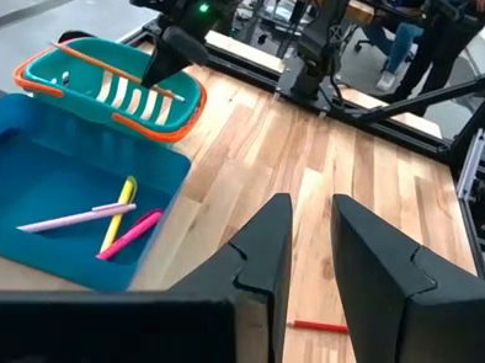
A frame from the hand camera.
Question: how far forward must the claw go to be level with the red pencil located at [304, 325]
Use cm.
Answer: 27.4 cm.

